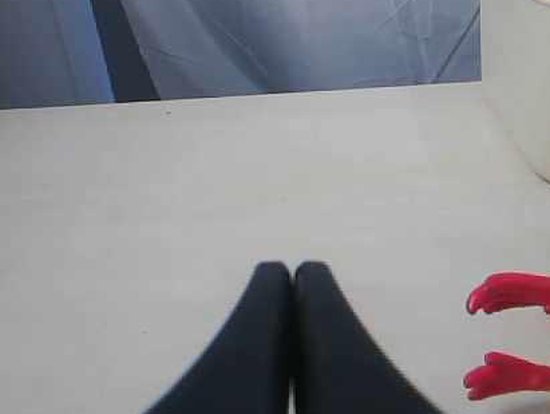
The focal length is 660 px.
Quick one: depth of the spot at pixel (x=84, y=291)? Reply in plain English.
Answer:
Looks like 47.2cm.
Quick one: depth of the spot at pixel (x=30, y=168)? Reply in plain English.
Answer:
Looks like 63.3cm.
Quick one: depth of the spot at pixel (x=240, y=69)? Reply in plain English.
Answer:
Looks like 95.2cm.
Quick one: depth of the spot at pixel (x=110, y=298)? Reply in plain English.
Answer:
Looks like 46.2cm.
